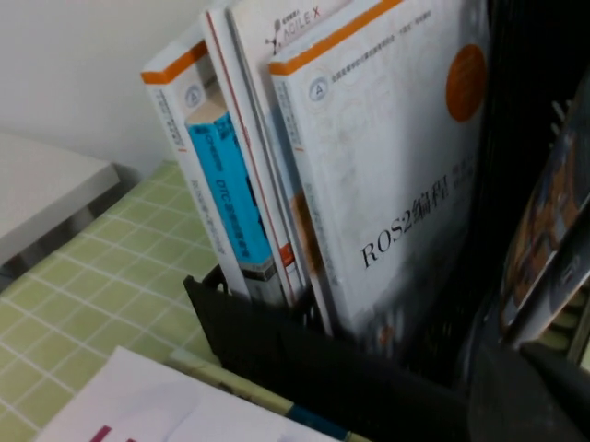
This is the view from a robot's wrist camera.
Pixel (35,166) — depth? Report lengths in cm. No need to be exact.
about 92 centimeters

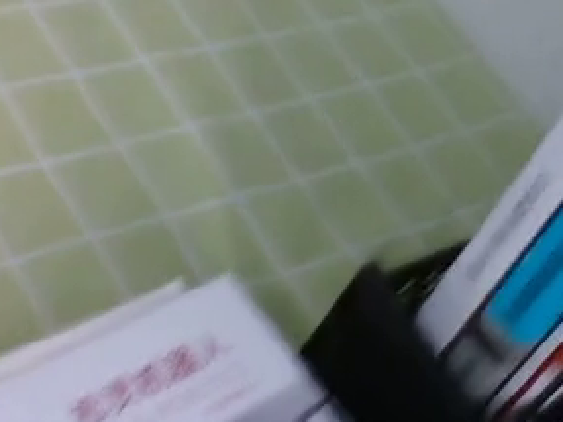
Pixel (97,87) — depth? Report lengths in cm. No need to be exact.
about 64 centimeters

